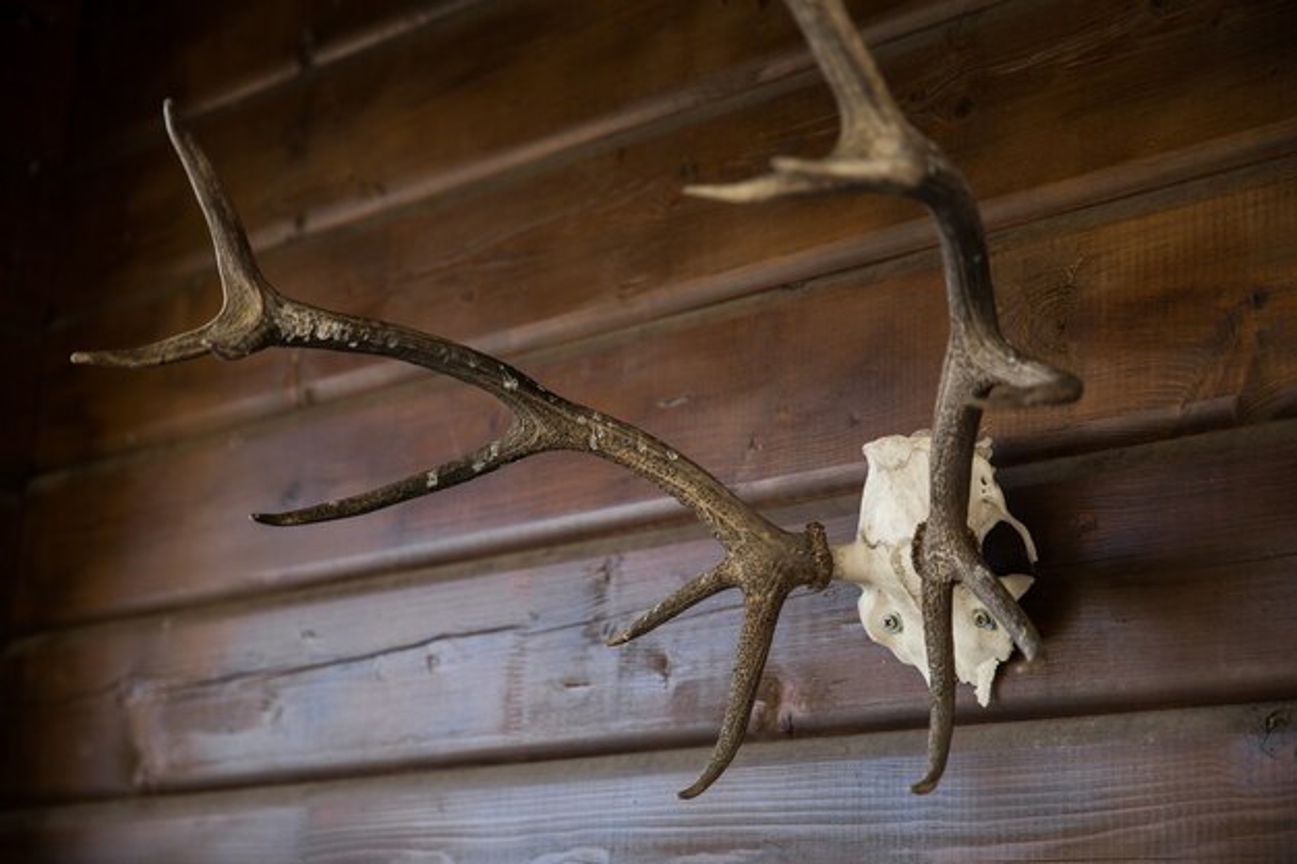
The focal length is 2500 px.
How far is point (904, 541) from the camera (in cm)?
174.3
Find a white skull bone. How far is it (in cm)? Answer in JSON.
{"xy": [896, 560], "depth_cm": 175.2}
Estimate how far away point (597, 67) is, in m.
2.240
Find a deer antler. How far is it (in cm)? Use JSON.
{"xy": [527, 432], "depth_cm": 182.2}
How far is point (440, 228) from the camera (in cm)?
234.1
